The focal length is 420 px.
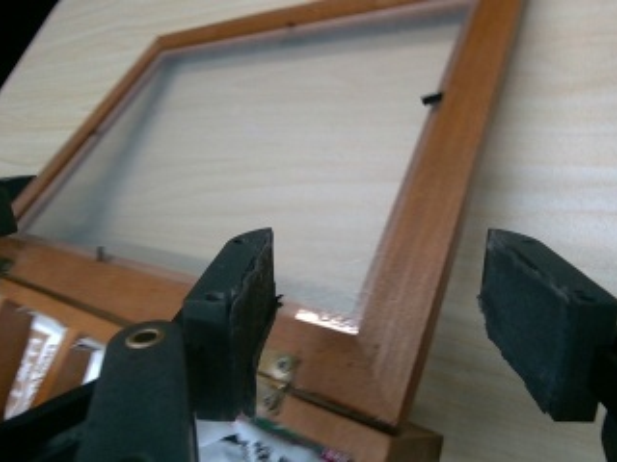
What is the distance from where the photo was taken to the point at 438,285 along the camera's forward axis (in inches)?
4.24

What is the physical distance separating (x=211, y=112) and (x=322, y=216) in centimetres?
12.4

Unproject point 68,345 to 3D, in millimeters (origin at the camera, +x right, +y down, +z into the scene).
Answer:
(-88, 42, 161)

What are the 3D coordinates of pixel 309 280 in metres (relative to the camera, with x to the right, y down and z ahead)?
(0.001, 0.021, 0.181)

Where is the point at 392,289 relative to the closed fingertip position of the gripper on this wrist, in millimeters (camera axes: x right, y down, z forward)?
(5, 7, 1)

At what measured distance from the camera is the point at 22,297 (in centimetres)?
19.3

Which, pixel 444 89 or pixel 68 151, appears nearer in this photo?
pixel 444 89

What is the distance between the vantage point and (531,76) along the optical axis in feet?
0.55

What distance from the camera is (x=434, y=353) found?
5.63 inches

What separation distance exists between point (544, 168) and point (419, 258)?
7.4cm

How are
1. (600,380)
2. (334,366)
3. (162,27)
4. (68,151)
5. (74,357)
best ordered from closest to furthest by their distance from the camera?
(600,380), (334,366), (74,357), (68,151), (162,27)

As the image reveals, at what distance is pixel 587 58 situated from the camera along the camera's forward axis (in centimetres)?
15.7

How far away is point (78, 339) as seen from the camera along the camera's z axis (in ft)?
0.53

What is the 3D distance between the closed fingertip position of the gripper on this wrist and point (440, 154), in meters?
0.04

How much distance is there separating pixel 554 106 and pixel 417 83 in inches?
2.47

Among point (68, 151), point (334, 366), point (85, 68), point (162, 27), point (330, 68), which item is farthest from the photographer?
point (85, 68)

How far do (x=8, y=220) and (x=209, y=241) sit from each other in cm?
9.3

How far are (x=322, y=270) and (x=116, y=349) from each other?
0.387 feet

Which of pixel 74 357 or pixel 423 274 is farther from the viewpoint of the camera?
pixel 74 357

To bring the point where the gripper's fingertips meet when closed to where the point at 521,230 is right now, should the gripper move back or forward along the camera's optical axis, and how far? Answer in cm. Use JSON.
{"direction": "forward", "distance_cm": 3.3}

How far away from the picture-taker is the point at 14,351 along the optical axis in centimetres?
20.1

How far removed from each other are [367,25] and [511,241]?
0.19 metres

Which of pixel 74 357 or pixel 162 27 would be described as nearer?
pixel 74 357

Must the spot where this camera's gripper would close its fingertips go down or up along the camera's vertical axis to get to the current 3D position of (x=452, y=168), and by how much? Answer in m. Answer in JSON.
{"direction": "up", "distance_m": 0.028}

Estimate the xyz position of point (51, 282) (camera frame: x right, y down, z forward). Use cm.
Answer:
(-11.1, 2.2, 19.0)

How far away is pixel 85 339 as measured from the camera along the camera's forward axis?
16.0 centimetres

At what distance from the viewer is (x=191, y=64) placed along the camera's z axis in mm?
307
